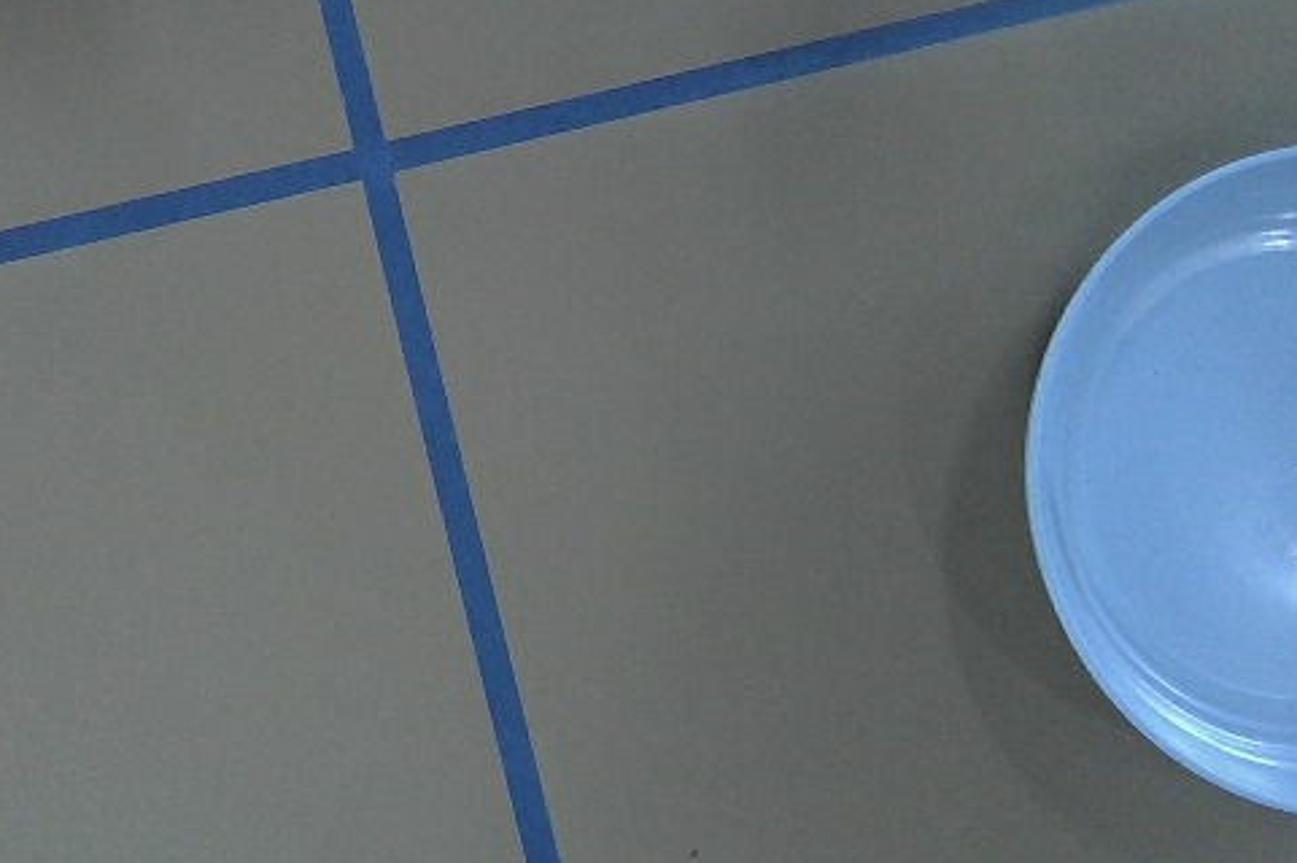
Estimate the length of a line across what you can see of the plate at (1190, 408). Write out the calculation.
Physical size ≈ 17.3 cm
Edges: (1187, 187), (1187, 764)
Size in the image = 764 - 187 = 577 px
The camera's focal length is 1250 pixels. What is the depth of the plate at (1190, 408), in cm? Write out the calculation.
Depth = focal length · physical size / size in the image = 1250 · 17.3 / 577 = 37.5 cm
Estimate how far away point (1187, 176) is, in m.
0.41
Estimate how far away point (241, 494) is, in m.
0.39
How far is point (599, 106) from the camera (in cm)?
39.7
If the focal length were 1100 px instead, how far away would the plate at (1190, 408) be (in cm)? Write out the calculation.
Depth = focal length · physical size / size in the image = 1100 · 17.3 / 577 = 33.0 cm
